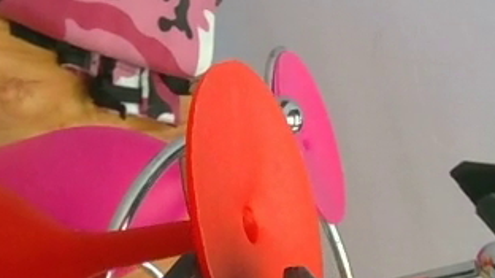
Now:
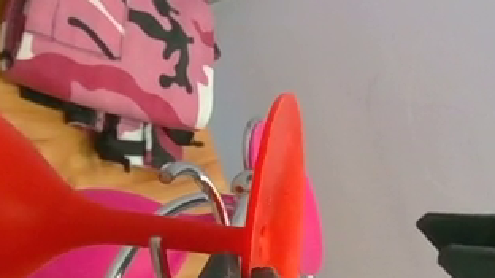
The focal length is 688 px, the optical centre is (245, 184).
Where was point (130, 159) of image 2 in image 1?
[126, 106]
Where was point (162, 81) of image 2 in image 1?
[161, 24]
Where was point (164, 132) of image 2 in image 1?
[161, 80]
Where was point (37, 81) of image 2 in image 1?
[29, 17]
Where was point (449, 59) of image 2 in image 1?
[459, 14]
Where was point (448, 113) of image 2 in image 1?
[455, 70]
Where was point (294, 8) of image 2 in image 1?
out of view
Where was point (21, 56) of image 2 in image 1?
out of view
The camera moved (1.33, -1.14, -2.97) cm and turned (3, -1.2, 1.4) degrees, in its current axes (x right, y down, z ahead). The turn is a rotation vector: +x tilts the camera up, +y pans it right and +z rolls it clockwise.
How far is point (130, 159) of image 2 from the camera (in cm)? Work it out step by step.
In image 1: (126, 106)
Lens distortion: small
With the camera's turn undone = (126, 106) rotated by (-3, 1.2, -1.4) degrees = (140, 145)
Parallax in y = 145 - 159 = -14 px
Pixels from centre = 145 - 184 = -39 px
Depth = (focal length × move down - pixels from centre × move ahead) / parallax = (688 × (-1.14) - (-39) × (-2.97)) / (-14) = (-784.32 - 115.83) / (-14) = -900.15 / (-14) = 64.3 cm
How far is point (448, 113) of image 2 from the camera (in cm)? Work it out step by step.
In image 1: (455, 70)
Lens distortion: small
With the camera's turn undone = (455, 70) rotated by (-3, 1.2, -1.4) degrees = (467, 101)
Parallax in x = 467 - 448 = 19 px
Pixels from centre = 467 - 245 = 222 px
Depth = (focal length × move right - pixels from centre × move ahead) / parallax = (688 × 1.33 - 222 × (-2.97)) / 19 = (915.04 - (-659.34)) / 19 = 1574.38 / 19 = 82.9 cm
